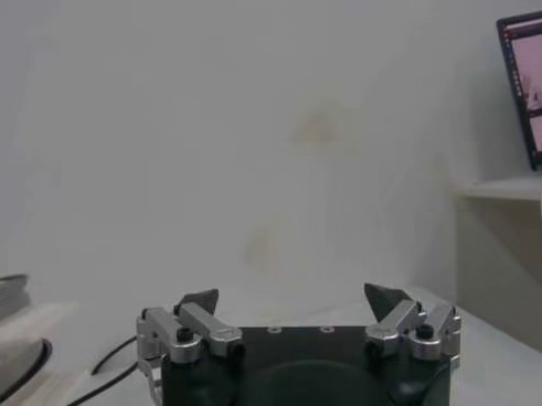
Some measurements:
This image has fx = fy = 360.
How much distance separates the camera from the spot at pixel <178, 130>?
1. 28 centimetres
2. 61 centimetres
2

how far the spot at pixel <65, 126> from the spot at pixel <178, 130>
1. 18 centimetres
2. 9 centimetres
1

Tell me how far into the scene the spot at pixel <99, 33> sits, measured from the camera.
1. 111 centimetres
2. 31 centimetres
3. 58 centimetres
3

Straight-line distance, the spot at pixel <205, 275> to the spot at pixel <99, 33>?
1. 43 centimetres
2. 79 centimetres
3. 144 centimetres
1

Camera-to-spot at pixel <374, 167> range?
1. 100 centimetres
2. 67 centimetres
2

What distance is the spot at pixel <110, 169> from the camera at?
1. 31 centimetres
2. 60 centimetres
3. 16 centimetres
2

